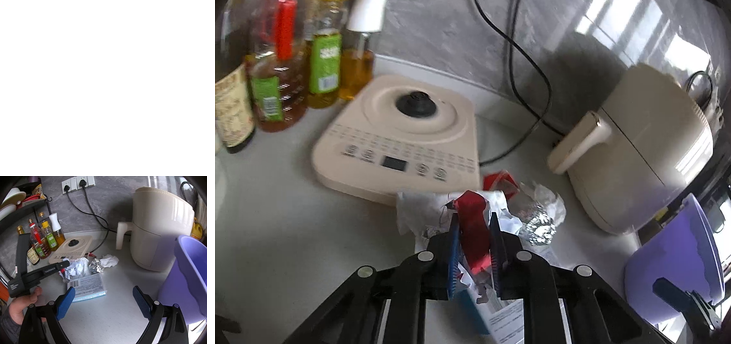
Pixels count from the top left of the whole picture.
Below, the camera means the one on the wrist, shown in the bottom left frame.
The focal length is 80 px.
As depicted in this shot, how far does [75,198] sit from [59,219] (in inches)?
6.42

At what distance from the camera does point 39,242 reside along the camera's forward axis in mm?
302

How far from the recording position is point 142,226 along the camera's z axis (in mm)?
172

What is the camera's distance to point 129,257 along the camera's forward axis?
0.984 feet

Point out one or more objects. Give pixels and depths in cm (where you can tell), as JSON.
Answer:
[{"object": "white tissue", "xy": [110, 262], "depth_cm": 25.8}, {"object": "cream air fryer", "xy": [159, 231], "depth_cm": 14.3}, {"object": "purple bin", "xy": [190, 276]}, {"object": "wrapper", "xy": [76, 268], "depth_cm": 21.7}]

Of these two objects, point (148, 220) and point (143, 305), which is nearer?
point (143, 305)

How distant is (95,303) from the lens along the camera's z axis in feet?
0.62

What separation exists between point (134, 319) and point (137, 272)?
14.7 cm

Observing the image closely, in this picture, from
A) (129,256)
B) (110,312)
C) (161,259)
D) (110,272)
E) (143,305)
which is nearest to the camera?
(143,305)

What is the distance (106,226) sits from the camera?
37.9cm

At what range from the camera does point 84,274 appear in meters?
0.24

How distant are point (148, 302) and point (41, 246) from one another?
0.47 metres

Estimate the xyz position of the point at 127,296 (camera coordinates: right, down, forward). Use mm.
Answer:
(65, 86, 195)

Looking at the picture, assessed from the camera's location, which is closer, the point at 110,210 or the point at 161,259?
the point at 161,259

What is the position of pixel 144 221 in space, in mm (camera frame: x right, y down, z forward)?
(101, -107, 157)

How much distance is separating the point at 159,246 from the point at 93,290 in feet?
0.68

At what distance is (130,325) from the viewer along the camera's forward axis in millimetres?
138

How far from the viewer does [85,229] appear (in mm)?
408
